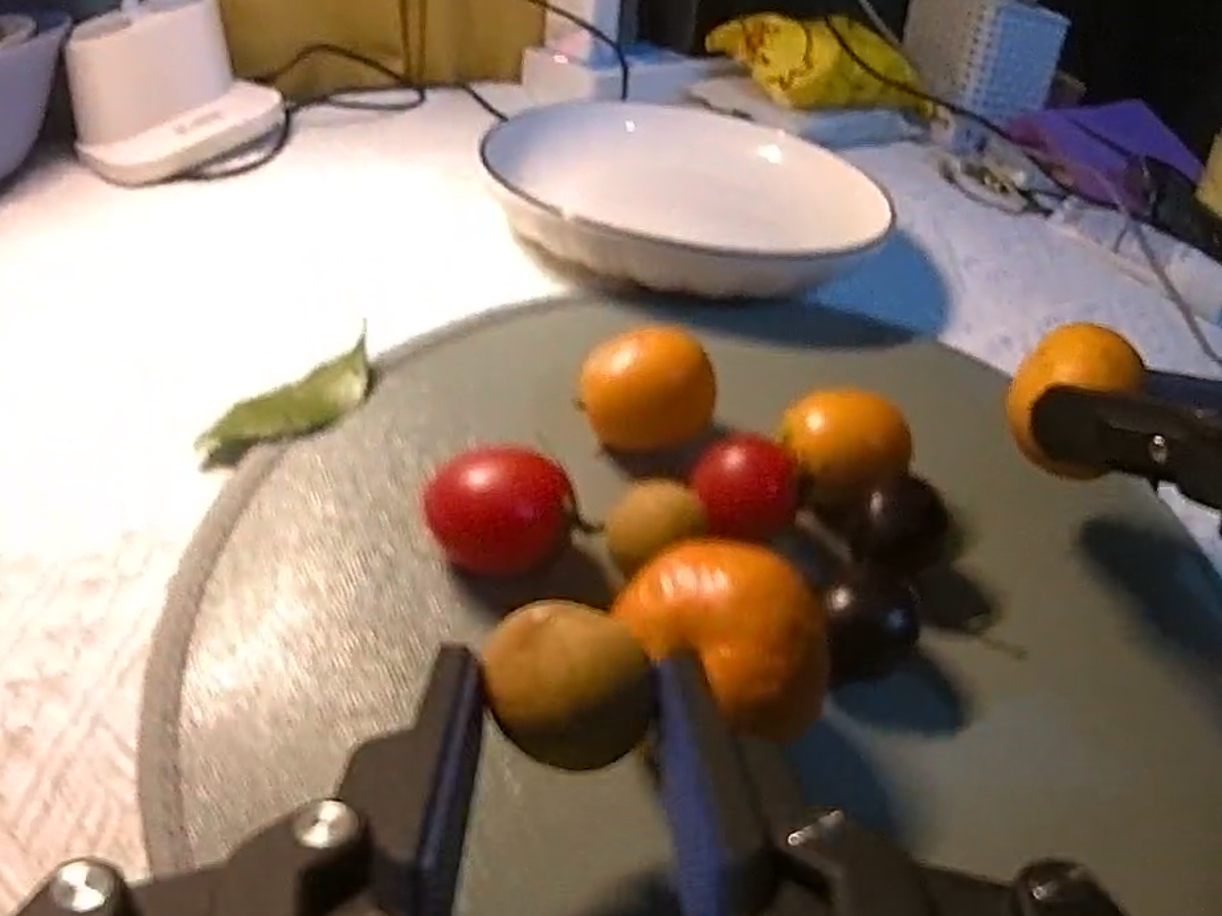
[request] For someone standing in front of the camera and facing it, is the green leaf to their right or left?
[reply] right
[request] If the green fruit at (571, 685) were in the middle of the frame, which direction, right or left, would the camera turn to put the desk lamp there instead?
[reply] left
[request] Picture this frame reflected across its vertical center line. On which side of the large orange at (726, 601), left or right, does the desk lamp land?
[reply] right
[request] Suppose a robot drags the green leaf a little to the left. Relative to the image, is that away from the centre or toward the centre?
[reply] away from the centre
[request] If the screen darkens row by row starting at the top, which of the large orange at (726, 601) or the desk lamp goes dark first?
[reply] the desk lamp
